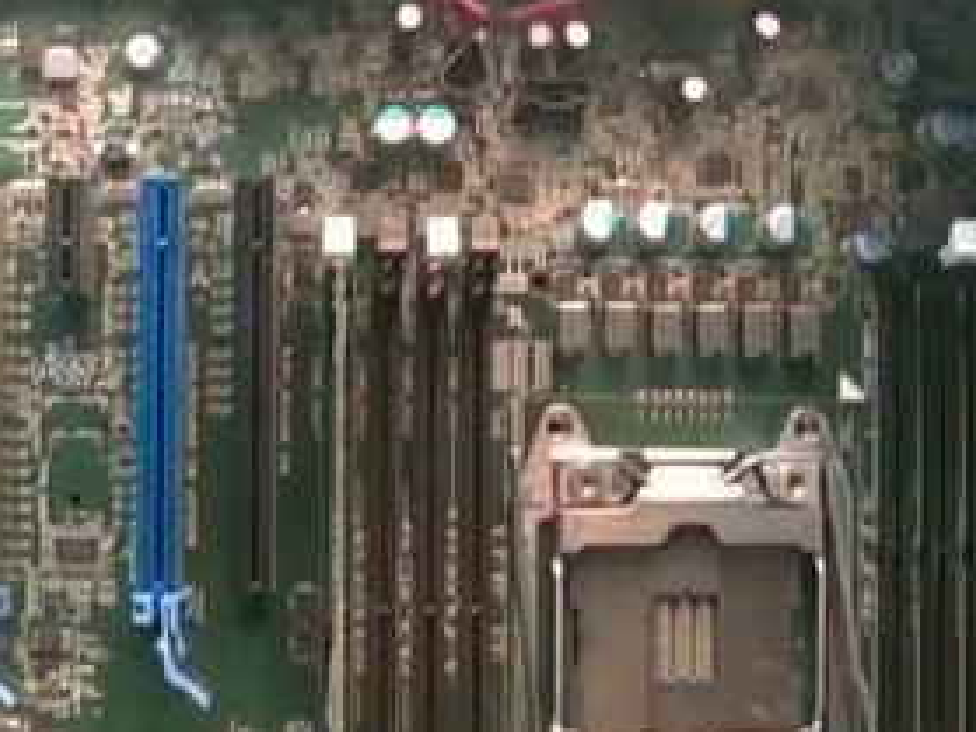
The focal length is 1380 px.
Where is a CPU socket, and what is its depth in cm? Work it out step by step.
Pixel: (680, 695)
Edges: (522, 635), (848, 635)
Size in the image = 848 - 522 = 326 px
Actual size ≈ 7.4 cm
Distance = focal length × actual size / size in the image = 1380 × 7.4 / 326 = 31.3 cm
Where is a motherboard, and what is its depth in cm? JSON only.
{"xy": [344, 492], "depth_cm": 30.5}
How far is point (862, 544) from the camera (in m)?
0.313
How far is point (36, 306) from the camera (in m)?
0.307
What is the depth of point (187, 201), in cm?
30.8
